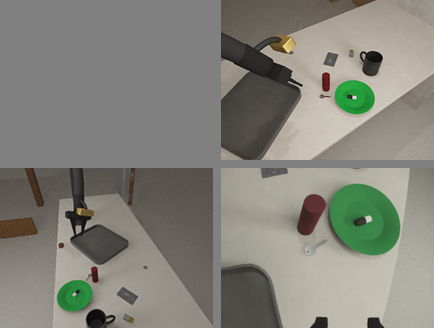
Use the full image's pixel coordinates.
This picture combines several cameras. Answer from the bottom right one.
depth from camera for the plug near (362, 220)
about 33.0 centimeters
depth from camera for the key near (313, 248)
about 30.5 centimeters
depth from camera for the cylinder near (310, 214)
about 23.2 centimeters
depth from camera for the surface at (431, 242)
about 132.5 centimeters
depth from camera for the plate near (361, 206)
about 35.4 centimeters
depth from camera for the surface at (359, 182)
about 37.7 centimeters
